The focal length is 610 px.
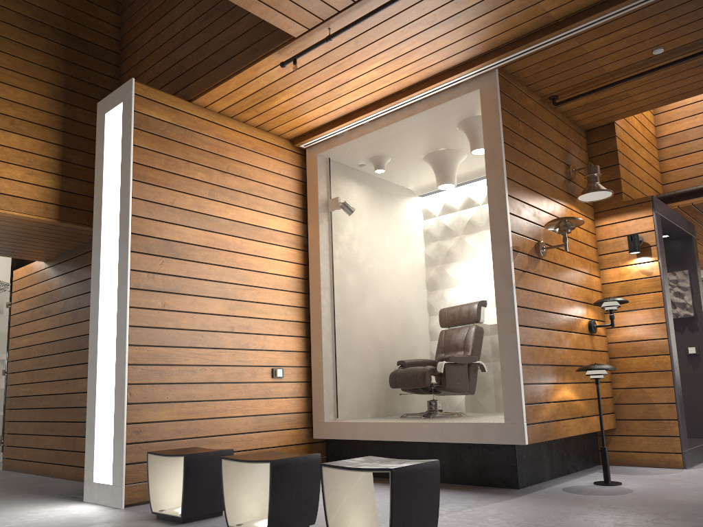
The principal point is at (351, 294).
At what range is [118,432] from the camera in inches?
164

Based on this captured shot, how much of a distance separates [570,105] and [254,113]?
269 cm

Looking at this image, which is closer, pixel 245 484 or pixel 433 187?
pixel 245 484

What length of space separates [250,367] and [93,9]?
3.68m

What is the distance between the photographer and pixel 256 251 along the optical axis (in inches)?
205

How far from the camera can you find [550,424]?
14.3 feet

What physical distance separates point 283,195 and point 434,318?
7.24 feet

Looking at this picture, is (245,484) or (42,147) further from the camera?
(42,147)

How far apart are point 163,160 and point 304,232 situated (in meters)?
1.51

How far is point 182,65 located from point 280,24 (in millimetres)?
1445

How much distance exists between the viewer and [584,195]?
5.09 meters

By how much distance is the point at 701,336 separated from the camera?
6071 mm

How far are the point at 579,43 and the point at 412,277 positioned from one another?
9.64 ft

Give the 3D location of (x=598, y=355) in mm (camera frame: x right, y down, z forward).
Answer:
(2118, 526, 5218)

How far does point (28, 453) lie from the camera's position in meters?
6.34

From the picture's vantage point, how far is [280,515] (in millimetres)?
3000

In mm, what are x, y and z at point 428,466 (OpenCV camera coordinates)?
(335, 758, 2663)

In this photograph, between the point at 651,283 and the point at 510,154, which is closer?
the point at 510,154

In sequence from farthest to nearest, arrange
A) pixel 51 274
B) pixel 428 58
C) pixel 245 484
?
pixel 51 274 → pixel 428 58 → pixel 245 484

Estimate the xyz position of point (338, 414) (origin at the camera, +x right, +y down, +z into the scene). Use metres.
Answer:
(-0.12, 1.07, 5.39)

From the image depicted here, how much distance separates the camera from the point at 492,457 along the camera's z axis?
4.39m

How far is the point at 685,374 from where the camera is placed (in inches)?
242

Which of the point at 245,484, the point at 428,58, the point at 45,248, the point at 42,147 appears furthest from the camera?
the point at 45,248
